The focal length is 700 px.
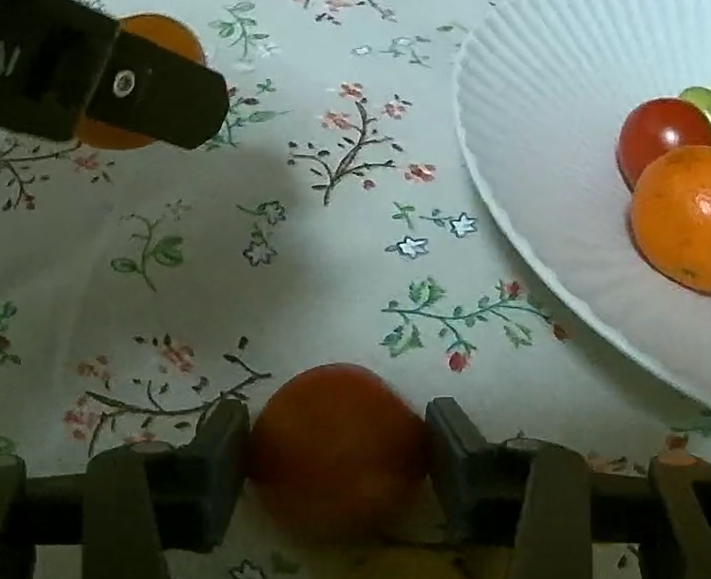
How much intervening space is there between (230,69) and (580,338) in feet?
0.565

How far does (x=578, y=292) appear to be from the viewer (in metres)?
0.164

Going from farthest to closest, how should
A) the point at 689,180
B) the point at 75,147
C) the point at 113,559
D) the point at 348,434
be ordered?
the point at 75,147, the point at 689,180, the point at 348,434, the point at 113,559

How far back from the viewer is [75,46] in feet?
0.272

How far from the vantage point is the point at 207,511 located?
0.322ft

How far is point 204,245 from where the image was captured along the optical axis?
0.214 m

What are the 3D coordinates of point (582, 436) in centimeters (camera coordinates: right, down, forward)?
(6.1, 4.0, 18.0)

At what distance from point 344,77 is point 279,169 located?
2.33 inches

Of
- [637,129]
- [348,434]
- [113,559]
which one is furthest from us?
[637,129]

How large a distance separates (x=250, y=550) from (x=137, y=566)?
0.098 m

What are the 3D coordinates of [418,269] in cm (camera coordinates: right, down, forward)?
(1.9, -0.6, 21.3)

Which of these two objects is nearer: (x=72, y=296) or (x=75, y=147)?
(x=72, y=296)

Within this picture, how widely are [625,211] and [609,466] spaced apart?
8.8cm

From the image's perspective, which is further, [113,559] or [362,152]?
[362,152]

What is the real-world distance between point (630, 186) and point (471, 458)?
0.154 metres

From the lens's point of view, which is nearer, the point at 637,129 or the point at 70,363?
the point at 70,363

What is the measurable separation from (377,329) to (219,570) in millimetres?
81

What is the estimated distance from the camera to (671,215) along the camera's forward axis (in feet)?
0.599

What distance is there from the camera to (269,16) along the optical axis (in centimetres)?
29.9

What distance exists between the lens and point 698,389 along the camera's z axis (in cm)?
14.4

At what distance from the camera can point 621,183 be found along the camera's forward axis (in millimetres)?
229

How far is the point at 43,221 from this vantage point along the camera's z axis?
0.216m

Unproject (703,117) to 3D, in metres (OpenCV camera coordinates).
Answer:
(0.116, -0.056, 0.208)
